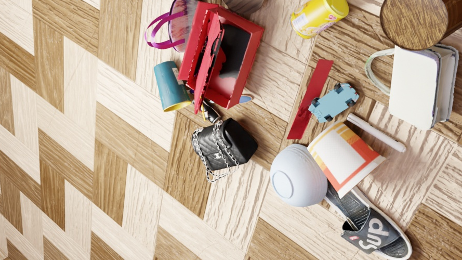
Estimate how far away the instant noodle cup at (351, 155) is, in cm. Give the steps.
Edges: (321, 131), (363, 179)
True size ~ 13.2 cm
Size in the image = sqrt((363 - 321)**2 + (179 - 131)**2) = 64 px
Focal length ~ 480 px
Depth = focal length * true size / size in the image = 480 * 13.2 / 64 = 99.0 cm
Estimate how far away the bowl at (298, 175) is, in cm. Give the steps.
Edges: (281, 150), (316, 204)
True size ~ 14.9 cm
Size in the image = sqrt((316 - 281)**2 + (204 - 150)**2) = 64 px
Depth = focal length * true size / size in the image = 480 * 14.9 / 64 = 111.8 cm
